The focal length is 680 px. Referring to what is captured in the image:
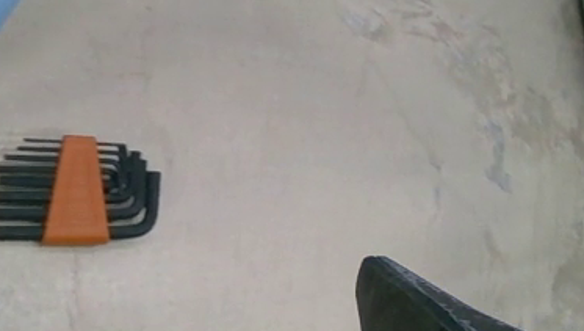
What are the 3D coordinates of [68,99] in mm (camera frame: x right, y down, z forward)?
(-111, -33, 322)

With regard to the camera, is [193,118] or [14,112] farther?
[193,118]

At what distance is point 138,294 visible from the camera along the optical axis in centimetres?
32.4

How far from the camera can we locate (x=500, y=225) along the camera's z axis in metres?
0.54

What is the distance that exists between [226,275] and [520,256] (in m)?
0.28

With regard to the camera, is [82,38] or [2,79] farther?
[82,38]

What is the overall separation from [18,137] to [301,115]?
185mm

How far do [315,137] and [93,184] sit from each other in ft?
0.55

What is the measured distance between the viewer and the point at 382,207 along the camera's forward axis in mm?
458

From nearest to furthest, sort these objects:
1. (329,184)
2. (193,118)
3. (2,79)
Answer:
(2,79) < (193,118) < (329,184)

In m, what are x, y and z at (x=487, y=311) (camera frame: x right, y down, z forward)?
(0.136, 0.103, 0.507)

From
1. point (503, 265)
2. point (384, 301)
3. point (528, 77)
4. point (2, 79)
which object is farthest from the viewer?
point (528, 77)

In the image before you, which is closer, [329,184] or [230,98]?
[230,98]

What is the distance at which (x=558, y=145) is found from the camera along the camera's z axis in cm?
63.2

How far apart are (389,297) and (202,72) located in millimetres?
275

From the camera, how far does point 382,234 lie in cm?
45.2

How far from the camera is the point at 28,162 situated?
288 mm

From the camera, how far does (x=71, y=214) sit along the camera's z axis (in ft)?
0.97

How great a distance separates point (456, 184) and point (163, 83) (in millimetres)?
251

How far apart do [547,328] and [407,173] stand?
0.18 metres

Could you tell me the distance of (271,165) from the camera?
0.40 metres

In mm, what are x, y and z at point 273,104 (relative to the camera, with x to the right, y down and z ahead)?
(-13, -37, 414)

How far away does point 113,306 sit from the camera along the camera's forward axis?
313 millimetres
